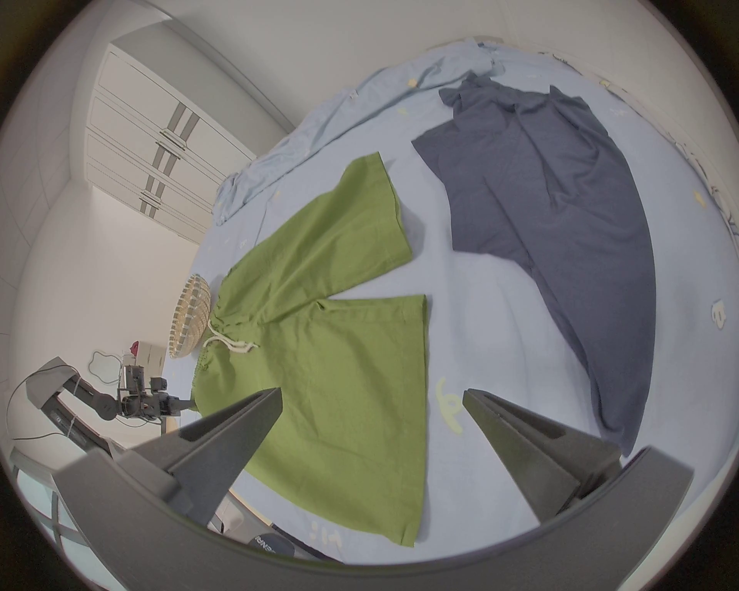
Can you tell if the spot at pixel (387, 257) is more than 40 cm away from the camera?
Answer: No
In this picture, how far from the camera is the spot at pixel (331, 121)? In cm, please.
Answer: 49.5
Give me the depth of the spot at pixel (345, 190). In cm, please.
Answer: 30.9
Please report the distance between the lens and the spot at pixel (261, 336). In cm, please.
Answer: 27.8
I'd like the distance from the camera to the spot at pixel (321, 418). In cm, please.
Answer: 20.5
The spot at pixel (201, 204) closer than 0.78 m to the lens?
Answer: No
